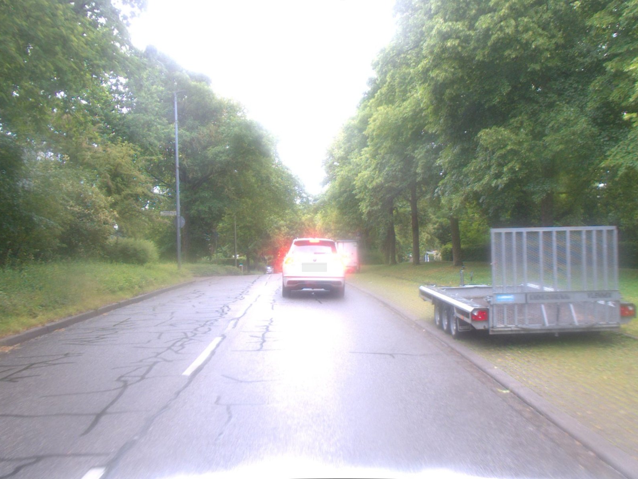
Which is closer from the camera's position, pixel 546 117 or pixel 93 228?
pixel 546 117

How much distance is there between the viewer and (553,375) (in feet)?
23.3

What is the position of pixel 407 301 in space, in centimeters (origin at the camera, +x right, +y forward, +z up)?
(229, 1659, -152)

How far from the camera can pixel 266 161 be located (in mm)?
48441

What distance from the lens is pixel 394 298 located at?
1760 cm

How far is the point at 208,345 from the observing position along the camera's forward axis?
956 centimetres

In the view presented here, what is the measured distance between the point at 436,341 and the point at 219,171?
38.6 metres

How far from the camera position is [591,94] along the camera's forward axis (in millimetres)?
18616

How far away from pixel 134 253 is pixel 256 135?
16.4m

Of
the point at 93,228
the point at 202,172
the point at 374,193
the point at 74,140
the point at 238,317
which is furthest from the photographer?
the point at 202,172

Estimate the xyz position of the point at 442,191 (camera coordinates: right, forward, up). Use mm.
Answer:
(4364, 22523, 1617)

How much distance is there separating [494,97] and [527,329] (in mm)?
12216

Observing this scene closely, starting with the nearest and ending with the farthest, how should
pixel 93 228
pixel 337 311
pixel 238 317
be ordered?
1. pixel 238 317
2. pixel 337 311
3. pixel 93 228

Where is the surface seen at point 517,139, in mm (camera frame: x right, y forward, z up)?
(5915, 19001, 2853)

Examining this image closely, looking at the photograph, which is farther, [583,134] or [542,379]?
[583,134]

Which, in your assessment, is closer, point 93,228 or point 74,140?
point 93,228

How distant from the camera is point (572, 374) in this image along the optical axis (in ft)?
23.4

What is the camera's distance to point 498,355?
28.1 feet

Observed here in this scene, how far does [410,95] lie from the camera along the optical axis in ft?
83.8

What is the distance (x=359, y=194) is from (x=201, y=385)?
21.5 meters

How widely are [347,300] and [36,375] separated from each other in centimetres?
1050

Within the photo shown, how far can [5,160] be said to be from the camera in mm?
16152

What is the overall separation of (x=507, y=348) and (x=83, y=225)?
17.3m
